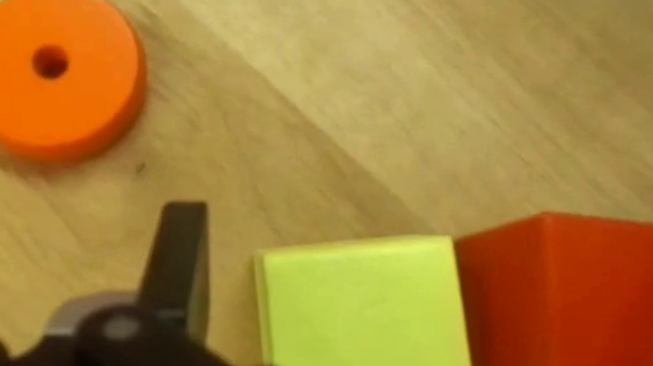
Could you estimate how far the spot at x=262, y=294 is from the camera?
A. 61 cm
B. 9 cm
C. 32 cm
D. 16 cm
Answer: D
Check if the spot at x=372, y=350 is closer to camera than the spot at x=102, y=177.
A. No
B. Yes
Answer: B
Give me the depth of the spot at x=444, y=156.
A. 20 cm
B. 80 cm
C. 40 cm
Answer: A
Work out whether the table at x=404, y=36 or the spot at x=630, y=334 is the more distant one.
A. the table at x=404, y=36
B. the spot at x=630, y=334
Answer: A
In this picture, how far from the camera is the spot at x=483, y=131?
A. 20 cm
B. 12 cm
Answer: A
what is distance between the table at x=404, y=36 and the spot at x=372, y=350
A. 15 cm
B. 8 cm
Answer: B
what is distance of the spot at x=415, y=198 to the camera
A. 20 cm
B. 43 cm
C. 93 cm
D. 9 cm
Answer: A
